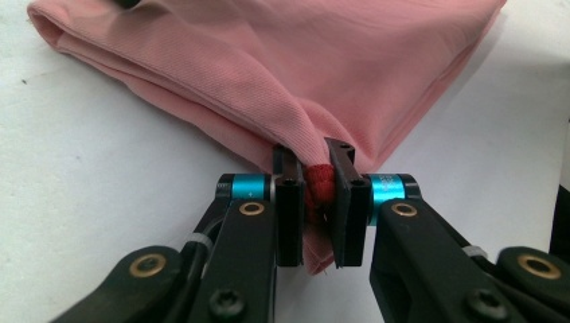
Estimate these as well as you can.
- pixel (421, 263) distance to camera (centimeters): 5.5
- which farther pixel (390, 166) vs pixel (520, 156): pixel (520, 156)
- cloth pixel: (289, 61)
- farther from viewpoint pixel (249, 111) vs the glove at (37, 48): Not in view
